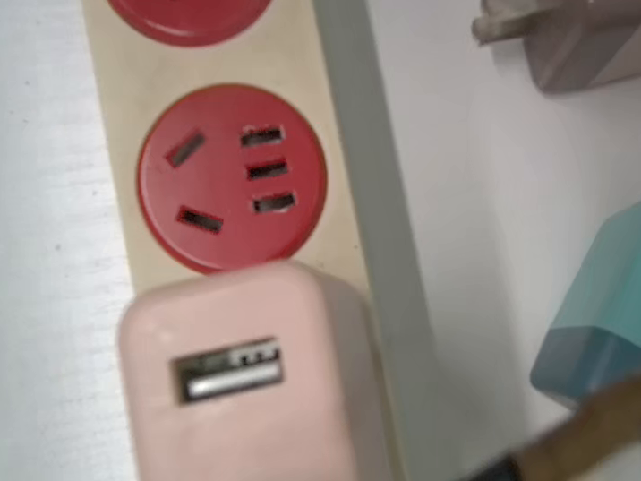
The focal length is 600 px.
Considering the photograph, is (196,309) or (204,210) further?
(204,210)

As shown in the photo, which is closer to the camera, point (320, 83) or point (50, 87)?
point (320, 83)

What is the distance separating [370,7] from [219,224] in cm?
7.0

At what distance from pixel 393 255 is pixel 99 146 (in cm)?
7.6

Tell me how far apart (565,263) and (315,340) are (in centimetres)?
9.7

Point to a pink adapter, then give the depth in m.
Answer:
(249, 403), 0.074 m

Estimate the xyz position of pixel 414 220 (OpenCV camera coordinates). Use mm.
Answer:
(25, -5, 153)

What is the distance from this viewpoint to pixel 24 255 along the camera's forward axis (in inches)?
6.42

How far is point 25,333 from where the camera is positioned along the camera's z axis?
16.1 centimetres

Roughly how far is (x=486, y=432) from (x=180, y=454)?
0.304 ft

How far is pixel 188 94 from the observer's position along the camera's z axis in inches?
5.24

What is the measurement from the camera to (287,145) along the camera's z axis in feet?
0.422

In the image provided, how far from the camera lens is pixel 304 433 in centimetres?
7.3

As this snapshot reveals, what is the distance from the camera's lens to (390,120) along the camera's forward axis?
0.157 meters

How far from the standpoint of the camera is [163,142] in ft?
0.430

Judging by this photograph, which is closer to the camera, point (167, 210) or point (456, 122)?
point (167, 210)

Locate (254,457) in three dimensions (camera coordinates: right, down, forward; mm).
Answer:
(-7, 24, 73)

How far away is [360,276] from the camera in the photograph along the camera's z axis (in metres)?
0.126
